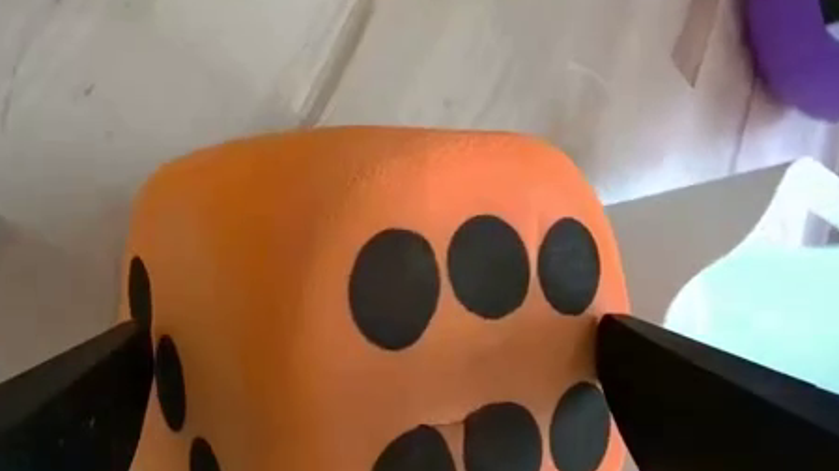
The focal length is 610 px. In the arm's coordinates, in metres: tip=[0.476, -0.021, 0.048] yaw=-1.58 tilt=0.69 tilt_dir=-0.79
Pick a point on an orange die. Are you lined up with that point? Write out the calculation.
Orange die: at (363, 346)
Spot straight below the gripper: (391, 352)
Gap right in the picture ≈ -0.020 m
Gap up in the picture ≈ 0.002 m
Picture right, in the arm's axes = (cos(yaw), sin(yaw)) = (cos(-1.58), sin(-1.58)) = (-0.009, -1.000)
Picture up, in the arm's axes = (-sin(yaw), cos(yaw)) = (1.000, -0.009)
Move = gap right × picture right + gap up × picture up = -0.020 × (-0.009, -1.000) + 0.002 × (1.000, -0.009) = (0.002, 0.020) m
Target = tip + move = (0.476, -0.021) + (0.002, 0.020) = (0.478, -0.001) m
Distance to move = √(0.002² + 0.020²) = 0.02010 m
Lined up (within 0.02 m)? 0.02010 ≥ 0.02, so no
